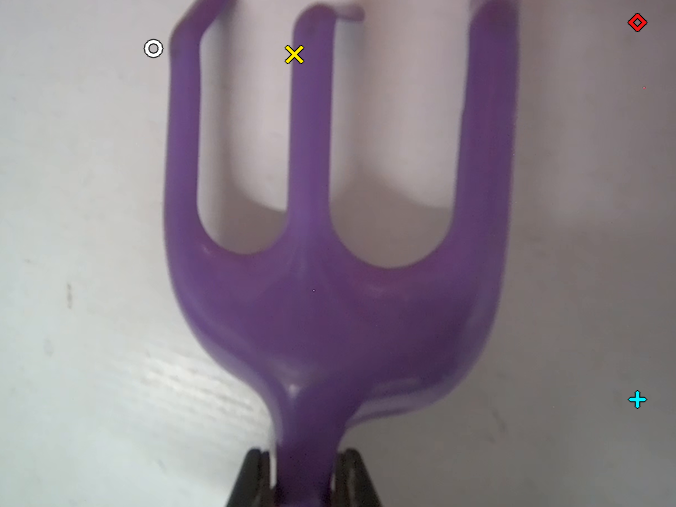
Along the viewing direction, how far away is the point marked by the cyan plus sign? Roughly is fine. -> 4 inches
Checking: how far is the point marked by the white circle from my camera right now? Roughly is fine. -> 4 inches
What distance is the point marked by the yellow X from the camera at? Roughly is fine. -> 3 inches
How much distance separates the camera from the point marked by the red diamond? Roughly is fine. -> 3 inches
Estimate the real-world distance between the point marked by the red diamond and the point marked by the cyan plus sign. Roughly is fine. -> 3 inches
